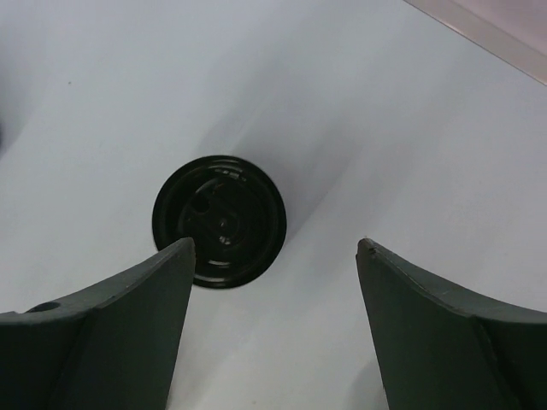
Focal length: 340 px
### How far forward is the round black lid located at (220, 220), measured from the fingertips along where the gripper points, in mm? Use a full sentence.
The approach-axis offset between the TCP and the round black lid located at (220, 220) is 65 mm.

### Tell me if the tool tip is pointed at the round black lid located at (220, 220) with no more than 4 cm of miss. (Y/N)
N

